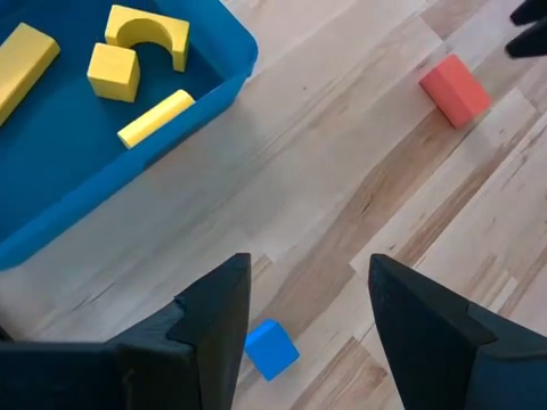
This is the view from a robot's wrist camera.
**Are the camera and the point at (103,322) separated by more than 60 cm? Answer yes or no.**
no

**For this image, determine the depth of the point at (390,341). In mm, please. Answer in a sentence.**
Relative to the camera, the point at (390,341) sits at a depth of 90 mm.

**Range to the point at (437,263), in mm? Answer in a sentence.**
Along the camera's viewing axis, the point at (437,263) is 334 mm out.

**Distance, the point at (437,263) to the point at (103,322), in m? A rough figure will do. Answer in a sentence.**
From the point at (437,263) to the point at (103,322) it is 0.28 m.

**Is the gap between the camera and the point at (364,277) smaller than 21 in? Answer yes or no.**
yes

